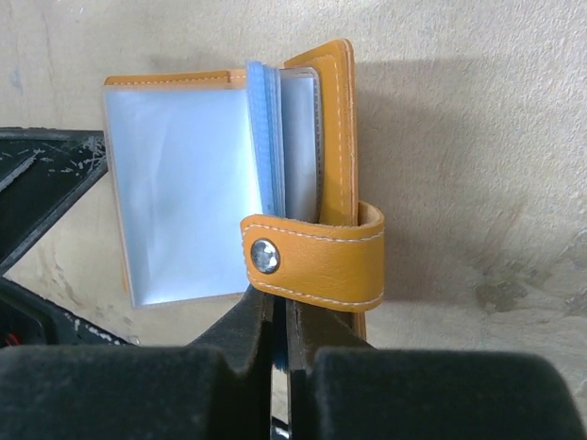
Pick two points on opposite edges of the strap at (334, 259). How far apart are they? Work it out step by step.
Real span ≈ 3.4 cm
Edges: (247, 271), (383, 253)
Span in the image = √((383 − 247)² + (271 − 253)²) = 137 px
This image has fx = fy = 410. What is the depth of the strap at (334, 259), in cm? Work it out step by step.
Depth = focal length × real span / span in the image = 410 × 3.4 / 137 = 10.2 cm
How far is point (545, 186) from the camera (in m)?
0.12
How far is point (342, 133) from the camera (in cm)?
10.5
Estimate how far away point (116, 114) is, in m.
0.12
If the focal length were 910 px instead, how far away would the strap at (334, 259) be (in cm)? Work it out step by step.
Depth = focal length × real span / span in the image = 910 × 3.4 / 137 = 22.6 cm
